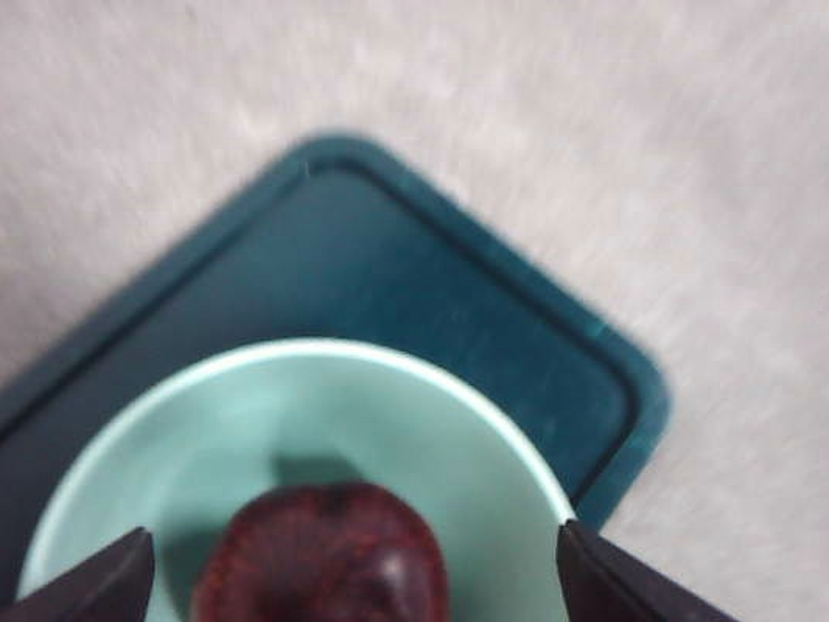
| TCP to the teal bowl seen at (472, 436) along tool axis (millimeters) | 58 |
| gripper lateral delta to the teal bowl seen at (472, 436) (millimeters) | right 28 |
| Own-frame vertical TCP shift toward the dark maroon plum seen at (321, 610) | down |
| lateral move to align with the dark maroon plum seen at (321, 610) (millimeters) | left 9 |
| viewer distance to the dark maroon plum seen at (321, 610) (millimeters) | 148 |
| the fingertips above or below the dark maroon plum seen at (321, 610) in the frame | above |
